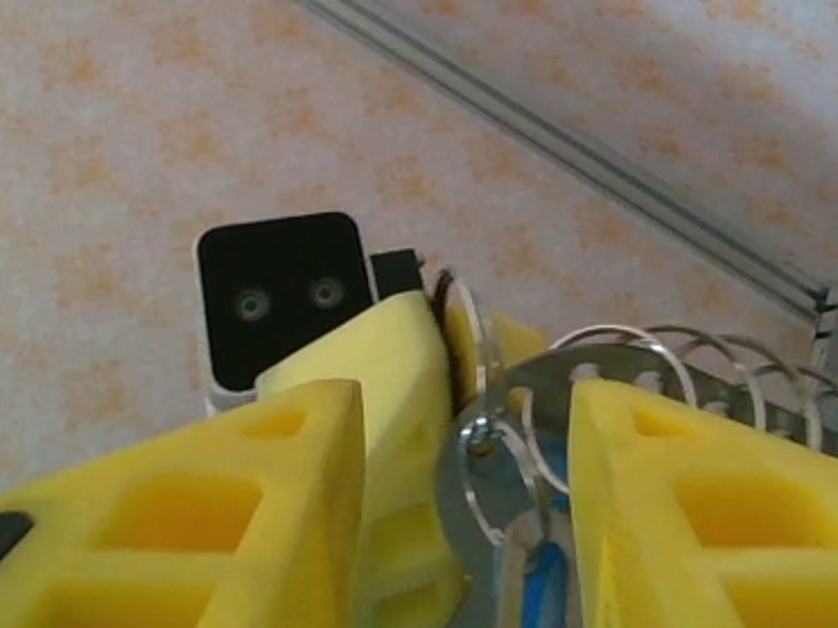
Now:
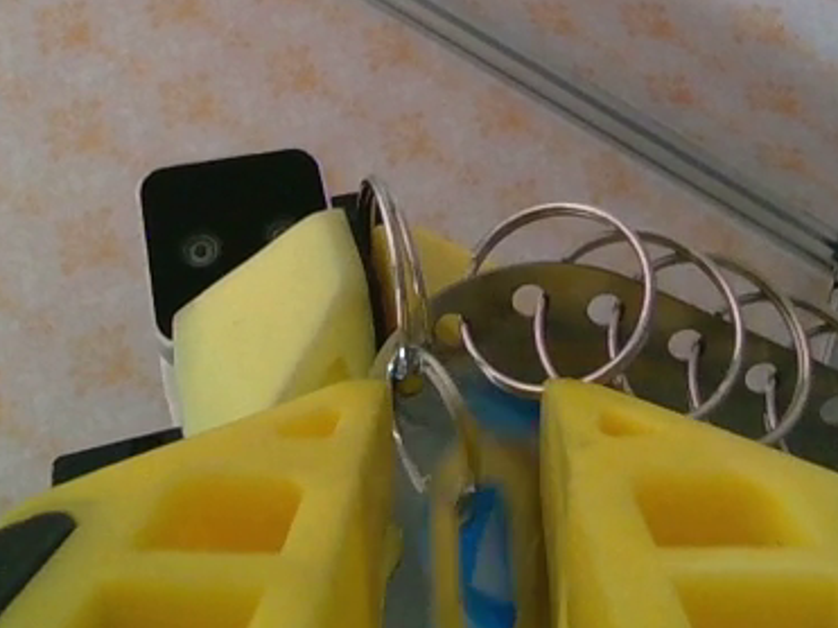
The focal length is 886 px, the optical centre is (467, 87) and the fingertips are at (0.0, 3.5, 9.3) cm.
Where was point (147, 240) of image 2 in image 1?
[204, 294]
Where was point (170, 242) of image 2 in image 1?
[225, 298]
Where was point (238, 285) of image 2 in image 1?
[322, 353]
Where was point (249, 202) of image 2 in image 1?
[297, 261]
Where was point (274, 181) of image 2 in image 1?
[320, 242]
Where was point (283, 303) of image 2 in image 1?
[369, 373]
